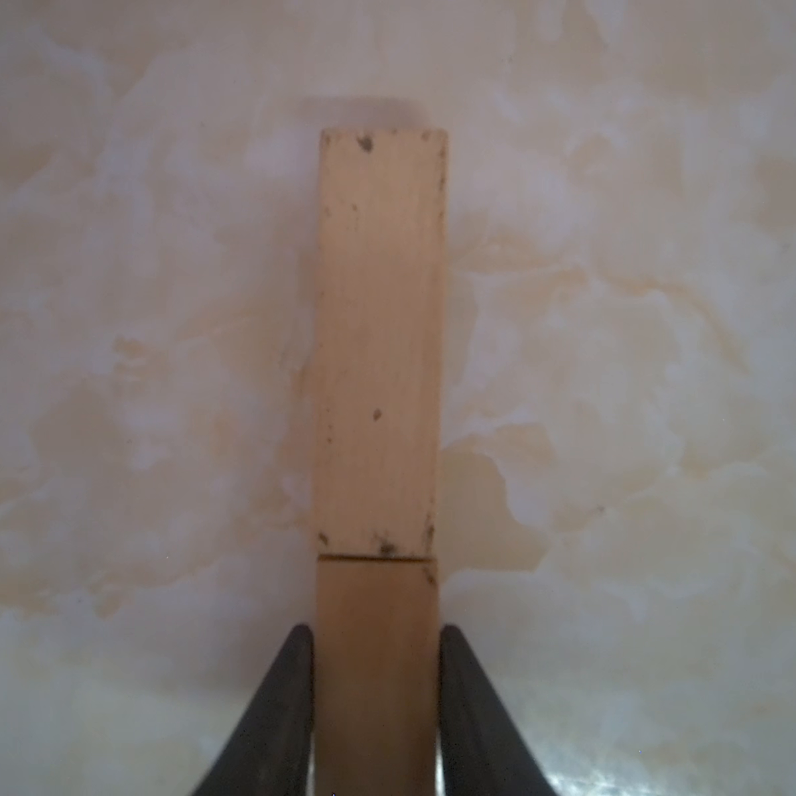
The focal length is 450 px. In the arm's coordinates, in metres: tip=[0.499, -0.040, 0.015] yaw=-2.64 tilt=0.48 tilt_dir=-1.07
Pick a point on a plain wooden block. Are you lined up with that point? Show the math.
Plain wooden block: at (377, 690)
Going straight down, the gripper lands at: (377, 646)
Gap right in the image: about 0.000 m
Gap up in the image: about 0.001 m
Image right, in the arm's axes = (cos(yaw), sin(yaw)) = (cos(-2.64), sin(-2.64)) = (-0.877, -0.481)
Image up, in the arm's axes = (-sin(yaw), cos(yaw)) = (0.481, -0.877)
Move = gap right * image right + gap up * image up = 0.000 * (-0.877, -0.481) + 0.001 * (0.481, -0.877) = (0.000, -0.001) m
Goal = tip + move = (0.499, -0.040) + (0.000, -0.001) = (0.499, -0.041) m
Length of the move = sqrt(0.000^2 + (-0.001)^2) = 0.001 m
Lined up (within 0.02 m)? 0.001 < 0.02, so yes
